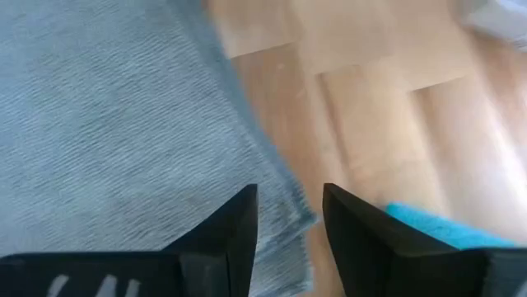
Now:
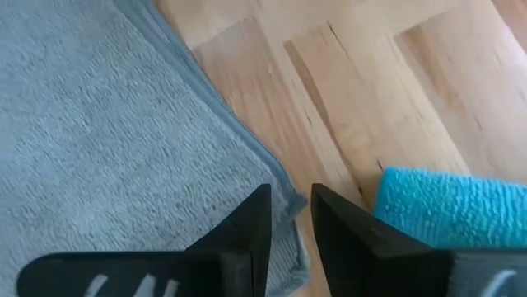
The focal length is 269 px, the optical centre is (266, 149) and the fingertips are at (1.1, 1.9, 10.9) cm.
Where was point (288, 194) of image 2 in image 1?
[300, 209]
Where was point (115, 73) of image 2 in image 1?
[152, 62]
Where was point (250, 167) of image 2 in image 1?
[264, 177]
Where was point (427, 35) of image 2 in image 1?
[435, 96]
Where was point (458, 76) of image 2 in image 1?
[455, 134]
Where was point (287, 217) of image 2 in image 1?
[294, 229]
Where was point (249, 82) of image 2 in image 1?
[278, 100]
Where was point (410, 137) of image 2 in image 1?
[407, 179]
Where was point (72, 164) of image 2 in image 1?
[84, 141]
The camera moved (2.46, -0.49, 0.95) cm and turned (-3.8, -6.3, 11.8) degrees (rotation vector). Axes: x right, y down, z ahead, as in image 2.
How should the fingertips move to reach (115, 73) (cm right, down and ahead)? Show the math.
Match in image 1: (152, 62)
Lens distortion: small
With the camera's turn undone = (152, 62) rotated by (3.8, 6.3, -11.8) degrees = (167, 68)
Disparity in x = 167 - 115 = 52 px
Pixels from centre = 167 - 266 = -99 px
Depth = (focal length · move right - pixels from centre · move ahead) / disparity = (269 · 2.46 - (-99) · 0.95) / 52 = (661.74 - (-94.05)) / 52 = 755.79 / 52 = 14.5 cm
Right of the camera ≈ -8.3 cm
Down from the camera ≈ -4.1 cm
Offset = (right, down, depth) - fingertips = (-8.3, -4.1, 14.5) - (1.1, 1.9, 10.9) = (-9.4, -6.0, 3.6) cm
Between the fingers? no
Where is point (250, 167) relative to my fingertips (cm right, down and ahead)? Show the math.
Match in image 1: (264, 177)
Lens distortion: small
With the camera's turn undone = (264, 177) rotated by (3.8, 6.3, -11.8) degrees = (297, 156)
Disparity in x = 297 - 250 = 47 px
Pixels from centre = 297 - 266 = 31 px
Depth = (focal length · move right - pixels from centre · move ahead) / disparity = (269 · 2.46 - 31 · 0.95) / 47 = (661.74 - 29.45) / 47 = 632.29 / 47 = 13.5 cm
Right of the camera = (x - centre x) · depth / focal length = (250 - 266) · 13.5 / 269 = -0.8 cm
Down from the camera = (y - centre y) · depth / focal length = (167 - 149) · 13.5 / 269 = 0.9 cm
Offset = (right, down, depth) - fingertips = (-0.8, 0.9, 13.5) - (1.1, 1.9, 10.9) = (-1.9, -1.0, 2.6) cm
Between the fingers? no
